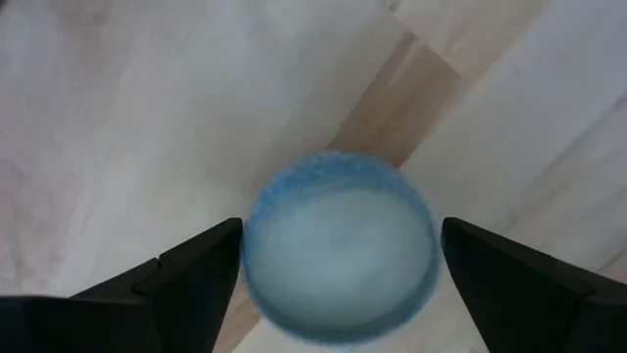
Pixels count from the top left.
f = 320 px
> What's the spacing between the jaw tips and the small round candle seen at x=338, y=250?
1.0 centimetres.
